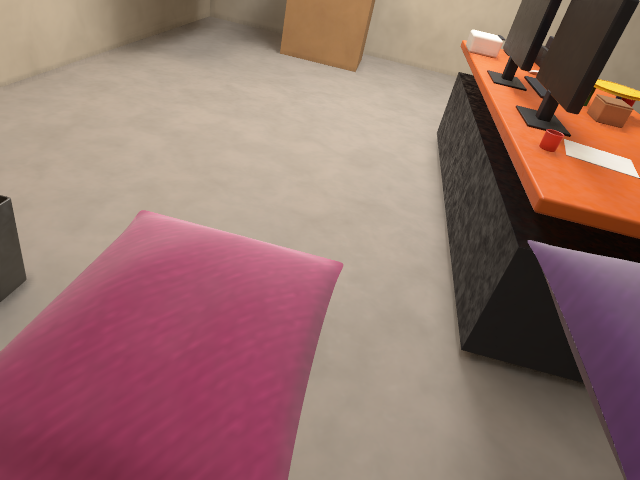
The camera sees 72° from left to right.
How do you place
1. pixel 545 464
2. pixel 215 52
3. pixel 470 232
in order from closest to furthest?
pixel 545 464 → pixel 470 232 → pixel 215 52

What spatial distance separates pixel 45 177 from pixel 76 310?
7.954 feet

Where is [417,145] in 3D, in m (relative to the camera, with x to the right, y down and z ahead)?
(0.873, -0.846, 3.962)

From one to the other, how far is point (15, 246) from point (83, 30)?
316.3cm

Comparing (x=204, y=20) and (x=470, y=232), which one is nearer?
(x=470, y=232)

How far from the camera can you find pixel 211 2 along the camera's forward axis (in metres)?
6.55

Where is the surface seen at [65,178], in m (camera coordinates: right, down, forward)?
(-1.442, -0.348, 2.506)

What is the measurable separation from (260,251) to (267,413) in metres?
0.24

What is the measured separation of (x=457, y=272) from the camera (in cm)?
229.3

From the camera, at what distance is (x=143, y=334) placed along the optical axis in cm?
45.2

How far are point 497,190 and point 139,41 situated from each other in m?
4.52

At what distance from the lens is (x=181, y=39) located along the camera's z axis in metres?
5.32

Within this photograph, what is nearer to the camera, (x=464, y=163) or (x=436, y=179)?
(x=464, y=163)

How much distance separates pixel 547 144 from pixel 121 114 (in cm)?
291.2

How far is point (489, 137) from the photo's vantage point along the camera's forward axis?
255.4cm

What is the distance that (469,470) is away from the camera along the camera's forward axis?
60.58 inches

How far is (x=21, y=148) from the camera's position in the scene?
8.773 ft

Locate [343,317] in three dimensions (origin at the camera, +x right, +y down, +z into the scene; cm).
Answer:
(10.8, 35.5, 202.9)

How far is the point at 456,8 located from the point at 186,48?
3659 millimetres

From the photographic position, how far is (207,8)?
256.64 inches

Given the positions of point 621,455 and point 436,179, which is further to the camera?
point 436,179

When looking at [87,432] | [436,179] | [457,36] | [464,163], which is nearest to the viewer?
[87,432]

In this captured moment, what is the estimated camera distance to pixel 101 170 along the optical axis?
104.12 inches
